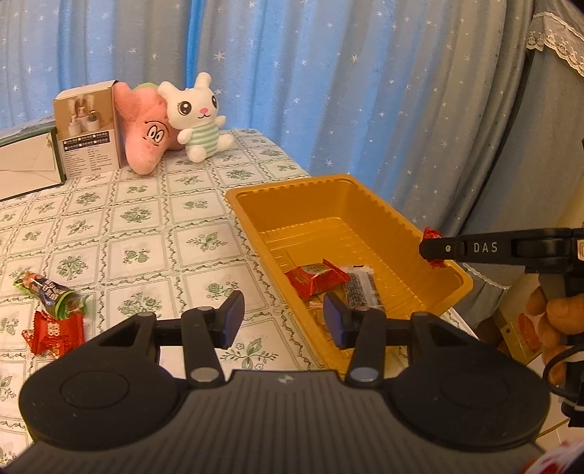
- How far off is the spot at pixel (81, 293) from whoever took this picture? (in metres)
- 0.259 m.
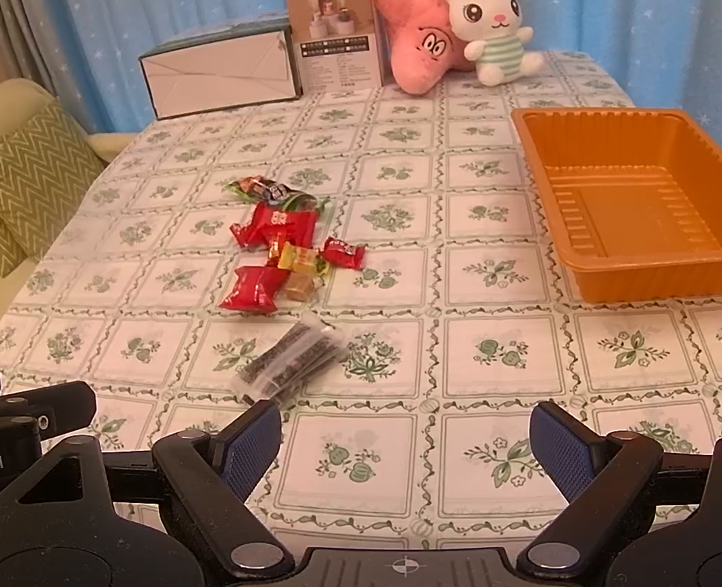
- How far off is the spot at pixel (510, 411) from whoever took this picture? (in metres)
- 0.318 m.
